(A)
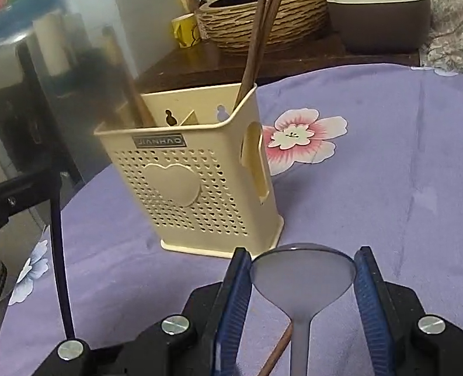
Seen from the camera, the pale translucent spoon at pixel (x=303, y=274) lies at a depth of 117 mm.
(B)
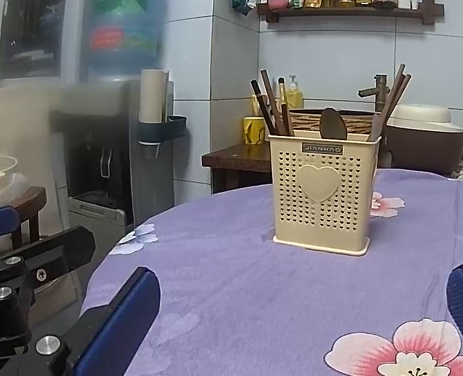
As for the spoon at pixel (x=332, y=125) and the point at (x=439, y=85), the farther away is the point at (x=439, y=85).
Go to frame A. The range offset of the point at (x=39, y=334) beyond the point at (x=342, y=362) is 99 mm.
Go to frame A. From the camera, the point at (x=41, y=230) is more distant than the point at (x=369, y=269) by 1150 mm.
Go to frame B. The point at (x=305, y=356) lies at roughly 278 mm from the camera.
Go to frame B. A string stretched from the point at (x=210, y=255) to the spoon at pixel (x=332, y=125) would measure 235 mm.
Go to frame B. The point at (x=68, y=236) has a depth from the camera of 155 mm.
